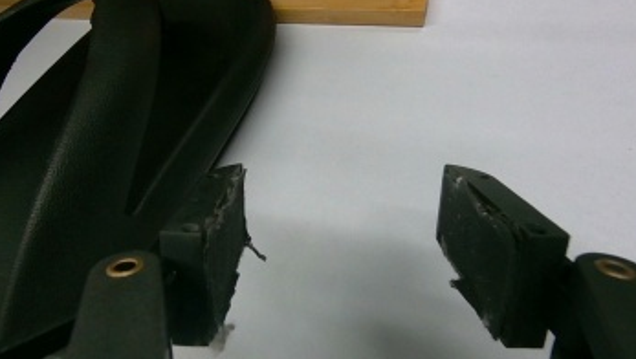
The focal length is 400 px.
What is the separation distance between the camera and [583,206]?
5.56 inches

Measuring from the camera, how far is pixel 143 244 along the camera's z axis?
13.8 centimetres

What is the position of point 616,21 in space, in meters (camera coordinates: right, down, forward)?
(0.142, -0.076, 0.190)

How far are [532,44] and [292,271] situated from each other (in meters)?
0.155

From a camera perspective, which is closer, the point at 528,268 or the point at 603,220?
the point at 528,268

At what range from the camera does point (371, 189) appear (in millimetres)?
158

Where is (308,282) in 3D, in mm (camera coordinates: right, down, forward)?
(-3, 36, 141)

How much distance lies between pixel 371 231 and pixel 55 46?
250mm

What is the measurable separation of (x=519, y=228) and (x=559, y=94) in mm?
128

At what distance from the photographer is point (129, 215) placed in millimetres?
136

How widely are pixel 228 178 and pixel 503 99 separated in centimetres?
13.4

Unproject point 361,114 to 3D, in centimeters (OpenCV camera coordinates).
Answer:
(2.0, -3.0, 18.1)

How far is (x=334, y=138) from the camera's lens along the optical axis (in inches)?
6.93

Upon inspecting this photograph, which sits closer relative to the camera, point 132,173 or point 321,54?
point 132,173

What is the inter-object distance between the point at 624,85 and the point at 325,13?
14.4cm

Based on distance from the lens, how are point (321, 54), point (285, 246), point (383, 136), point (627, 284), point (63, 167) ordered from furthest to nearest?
1. point (321, 54)
2. point (383, 136)
3. point (285, 246)
4. point (63, 167)
5. point (627, 284)

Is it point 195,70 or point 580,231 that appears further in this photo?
point 195,70

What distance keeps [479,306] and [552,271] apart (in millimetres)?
19

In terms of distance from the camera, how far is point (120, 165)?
13.3cm

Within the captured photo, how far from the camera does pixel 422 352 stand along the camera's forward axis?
0.404ft

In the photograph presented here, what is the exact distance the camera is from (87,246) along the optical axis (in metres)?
0.125

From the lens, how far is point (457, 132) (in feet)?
0.550

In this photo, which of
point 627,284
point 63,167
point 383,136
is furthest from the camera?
point 383,136
